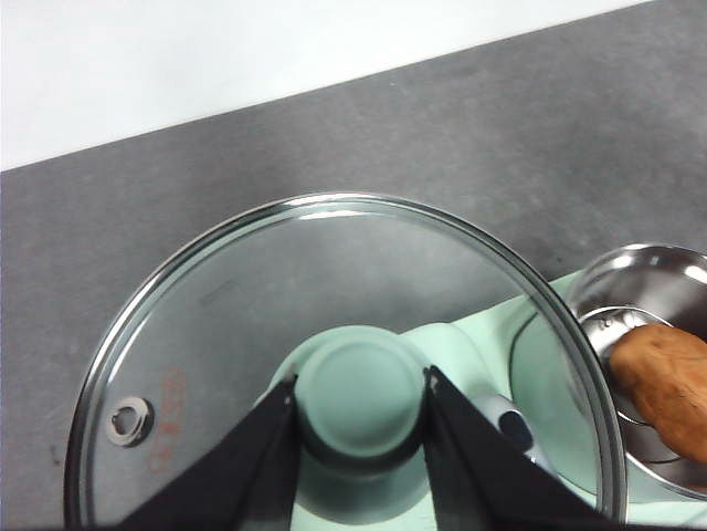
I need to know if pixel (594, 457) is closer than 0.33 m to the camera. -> Yes
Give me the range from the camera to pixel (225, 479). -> 0.077 m
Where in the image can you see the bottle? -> Not in view
